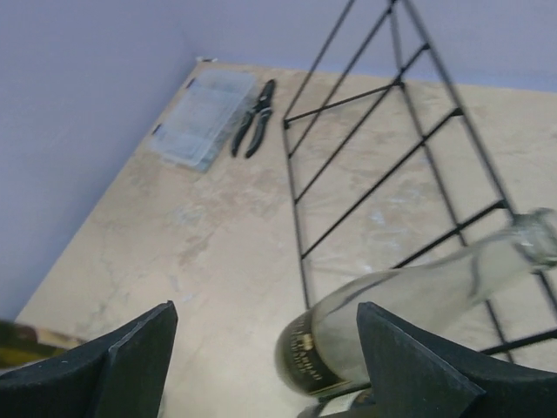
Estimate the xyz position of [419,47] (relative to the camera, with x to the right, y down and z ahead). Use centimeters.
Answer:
(20.2, -23.1, 54.5)

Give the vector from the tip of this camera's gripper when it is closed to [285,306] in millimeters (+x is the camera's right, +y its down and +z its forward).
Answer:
(14, 88, 344)

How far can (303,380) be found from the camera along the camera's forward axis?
35.6 cm

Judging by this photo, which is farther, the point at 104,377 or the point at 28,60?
the point at 28,60

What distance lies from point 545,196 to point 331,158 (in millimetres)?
274

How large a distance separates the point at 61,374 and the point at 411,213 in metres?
0.467

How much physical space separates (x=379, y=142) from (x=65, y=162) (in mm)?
574

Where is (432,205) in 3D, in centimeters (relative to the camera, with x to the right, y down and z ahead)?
(19.5, -0.5, 47.9)

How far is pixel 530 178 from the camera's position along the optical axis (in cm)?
44.9

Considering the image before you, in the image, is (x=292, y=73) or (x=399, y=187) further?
(x=292, y=73)

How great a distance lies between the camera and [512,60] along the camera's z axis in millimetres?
494

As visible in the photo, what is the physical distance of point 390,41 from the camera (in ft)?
1.854

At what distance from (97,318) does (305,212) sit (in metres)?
0.381

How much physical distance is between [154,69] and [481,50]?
2.033 feet

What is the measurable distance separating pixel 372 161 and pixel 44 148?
576 millimetres

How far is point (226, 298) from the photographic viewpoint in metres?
0.529

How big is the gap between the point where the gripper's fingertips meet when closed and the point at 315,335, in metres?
0.194

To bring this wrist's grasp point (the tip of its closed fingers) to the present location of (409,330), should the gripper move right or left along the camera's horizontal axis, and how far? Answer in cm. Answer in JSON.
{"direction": "right", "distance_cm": 4.1}

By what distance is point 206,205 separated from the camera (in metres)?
0.631

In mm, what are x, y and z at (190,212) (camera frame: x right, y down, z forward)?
(-150, 7, 637)

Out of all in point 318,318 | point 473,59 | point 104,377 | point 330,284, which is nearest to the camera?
point 104,377

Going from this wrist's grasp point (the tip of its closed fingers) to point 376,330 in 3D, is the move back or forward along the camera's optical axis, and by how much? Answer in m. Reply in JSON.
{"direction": "back", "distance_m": 0.025}

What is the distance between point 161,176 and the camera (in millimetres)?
711

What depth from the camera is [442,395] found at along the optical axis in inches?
3.01

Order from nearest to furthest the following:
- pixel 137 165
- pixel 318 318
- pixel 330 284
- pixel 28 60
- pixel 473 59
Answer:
pixel 318 318 < pixel 330 284 < pixel 473 59 < pixel 28 60 < pixel 137 165

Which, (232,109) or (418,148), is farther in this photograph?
(232,109)

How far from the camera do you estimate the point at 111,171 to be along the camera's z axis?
0.787m
